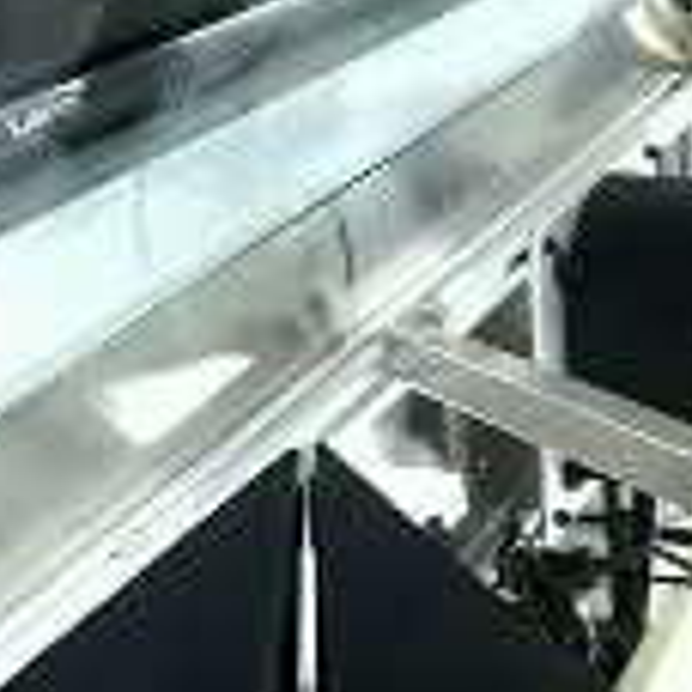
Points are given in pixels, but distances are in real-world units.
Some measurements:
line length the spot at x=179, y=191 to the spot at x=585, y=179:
27.9 centimetres
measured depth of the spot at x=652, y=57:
75.8 centimetres
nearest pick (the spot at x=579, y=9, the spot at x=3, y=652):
the spot at x=3, y=652
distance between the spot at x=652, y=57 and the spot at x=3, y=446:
49.9 centimetres
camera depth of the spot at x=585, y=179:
63.8 centimetres
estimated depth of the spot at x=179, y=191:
40.6 centimetres
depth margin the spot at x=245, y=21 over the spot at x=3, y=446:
7.3 centimetres
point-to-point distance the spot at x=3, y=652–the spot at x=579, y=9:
41.1 centimetres
